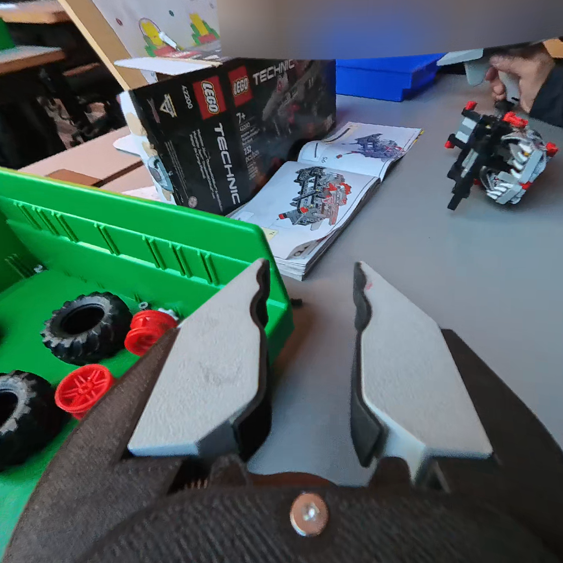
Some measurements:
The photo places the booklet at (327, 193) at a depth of 14.6 in.
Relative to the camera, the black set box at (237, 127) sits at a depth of 13.7 in.
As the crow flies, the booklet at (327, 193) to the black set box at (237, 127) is 4.7 in.
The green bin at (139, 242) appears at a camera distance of 9.1 in.
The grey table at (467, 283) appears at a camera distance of 10.2 in.
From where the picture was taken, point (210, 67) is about 11.9 in away.
